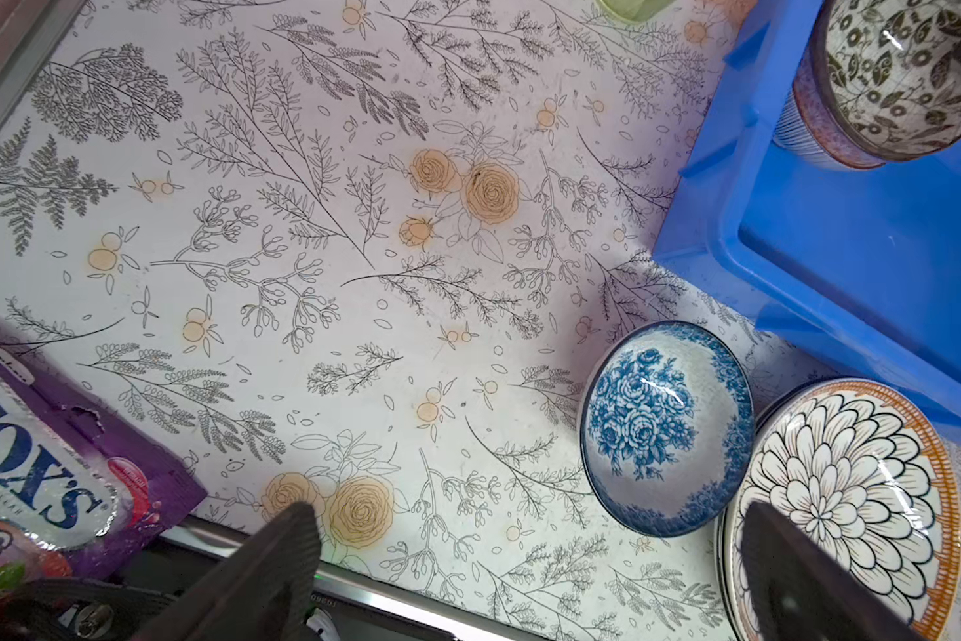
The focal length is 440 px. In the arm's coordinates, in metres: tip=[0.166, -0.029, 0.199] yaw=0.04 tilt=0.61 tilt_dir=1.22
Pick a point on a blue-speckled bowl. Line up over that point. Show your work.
Blue-speckled bowl: at (664, 428)
Going straight down, the gripper lands at: (447, 390)
Gap right in the picture ≈ 0.148 m
Gap up in the picture ≈ -0.029 m
Picture right, in the arm's axes = (cos(yaw), sin(yaw)) = (cos(0.04), sin(0.04)) = (0.999, 0.040)
Picture up, in the arm's axes = (-sin(yaw), cos(yaw)) = (-0.040, 0.999)
Move = gap right × picture right + gap up × picture up = 0.148 × (0.999, 0.040) + (-0.029) × (-0.040, 0.999) = (0.149, -0.023) m
New position = tip + move = (0.166, -0.029) + (0.149, -0.023) = (0.315, -0.052) m
Length of the move = √(0.149² + (-0.023)²) = 0.151 m
Already lined up (within 0.02 m)? 0.151 ≥ 0.02, so no
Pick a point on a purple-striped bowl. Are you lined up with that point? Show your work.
Purple-striped bowl: at (807, 135)
Going straight down, the gripper lands at: (447, 390)
Gap right in the picture ≈ 0.225 m
Gap up in the picture ≈ 0.154 m
Picture right, in the arm's axes = (cos(yaw), sin(yaw)) = (cos(0.04), sin(0.04)) = (0.999, 0.040)
Picture up, in the arm's axes = (-sin(yaw), cos(yaw)) = (-0.040, 0.999)
Move = gap right × picture right + gap up × picture up = 0.225 × (0.999, 0.040) + 0.154 × (-0.040, 0.999) = (0.219, 0.163) m
New position = tip + move = (0.166, -0.029) + (0.219, 0.163) = (0.385, 0.134) m
Length of the move = √(0.219² + 0.163²) = 0.273 m
Lined up (within 0.02 m)? 0.273 ≥ 0.02, so no
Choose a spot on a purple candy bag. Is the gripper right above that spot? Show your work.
Purple candy bag: at (10, 489)
Going straight down, the gripper lands at: (447, 390)
Gap right in the picture ≈ -0.201 m
Gap up in the picture ≈ -0.030 m
Picture right, in the arm's axes = (cos(yaw), sin(yaw)) = (cos(0.04), sin(0.04)) = (0.999, 0.040)
Picture up, in the arm's axes = (-sin(yaw), cos(yaw)) = (-0.040, 0.999)
Move = gap right × picture right + gap up × picture up = -0.201 × (0.999, 0.040) + (-0.030) × (-0.040, 0.999) = (-0.200, -0.038) m
New position = tip + move = (0.166, -0.029) + (-0.200, -0.038) = (-0.034, -0.067) m
Length of the move = √((-0.200)² + (-0.038)²) = 0.204 m
Lined up (within 0.02 m)? 0.204 ≥ 0.02, so no
